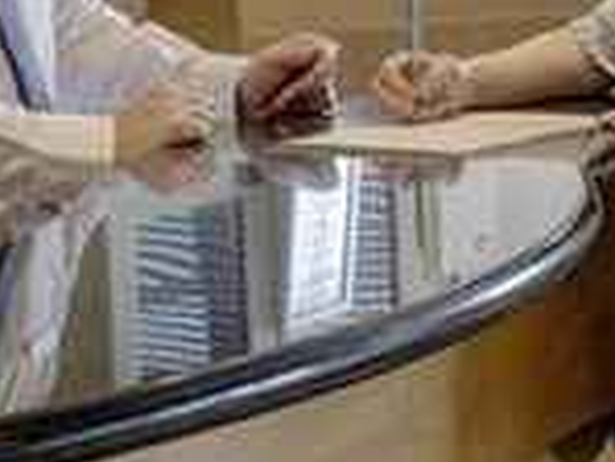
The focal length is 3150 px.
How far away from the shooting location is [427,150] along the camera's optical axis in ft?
8.42

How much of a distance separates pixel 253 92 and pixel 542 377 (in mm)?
537

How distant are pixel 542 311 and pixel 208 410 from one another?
34.0 inches

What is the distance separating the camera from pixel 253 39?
555cm

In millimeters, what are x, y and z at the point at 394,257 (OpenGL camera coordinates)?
(55, -17, -1984)

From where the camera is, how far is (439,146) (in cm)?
258

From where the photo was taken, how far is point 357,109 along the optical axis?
9.69 ft

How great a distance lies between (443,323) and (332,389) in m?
0.13

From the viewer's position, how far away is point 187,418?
1.57 meters

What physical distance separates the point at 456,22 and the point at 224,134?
2955 mm

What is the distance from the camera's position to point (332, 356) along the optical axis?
1.70 m

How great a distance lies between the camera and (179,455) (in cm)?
161

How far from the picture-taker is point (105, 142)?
2504mm

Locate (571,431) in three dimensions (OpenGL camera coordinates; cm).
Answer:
(22, -16, -256)

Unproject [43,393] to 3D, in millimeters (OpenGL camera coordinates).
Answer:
(-127, -79, -1543)

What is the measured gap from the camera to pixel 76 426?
150 cm
